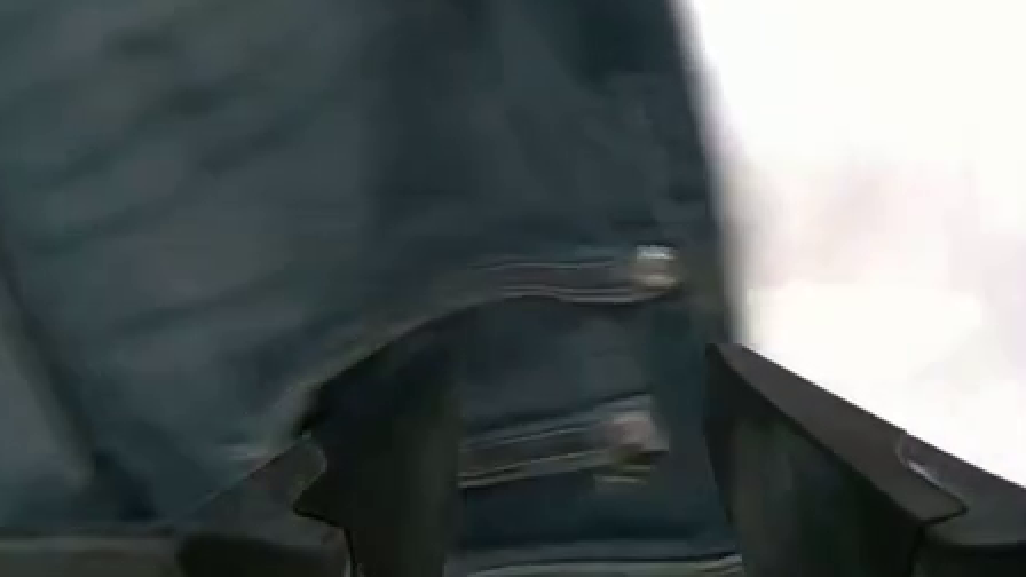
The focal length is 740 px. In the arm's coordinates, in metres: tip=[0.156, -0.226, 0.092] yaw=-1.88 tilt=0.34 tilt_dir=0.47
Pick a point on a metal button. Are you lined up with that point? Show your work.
Metal button: pixel (653, 266)
Going straight down, the gripper lands at: (632, 284)
Gap right in the picture ≈ 0.005 m
Gap up in the picture ≈ 0.005 m
Picture right, in the arm's axes = (cos(yaw), sin(yaw)) = (cos(-1.88), sin(-1.88)) = (-0.304, -0.953)
Picture up, in the arm's axes = (-sin(yaw), cos(yaw)) = (0.953, -0.304)
Move = gap right × picture right + gap up × picture up = 0.005 × (-0.304, -0.953) + 0.005 × (0.953, -0.304) = (0.003, -0.006) m
Goal = tip + move = (0.156, -0.226) + (0.003, -0.006) = (0.159, -0.232) m
Distance to move = √(0.003² + (-0.006)²) = 0.007 m
Lined up (within 0.02 m)? 0.007 < 0.02, so yes
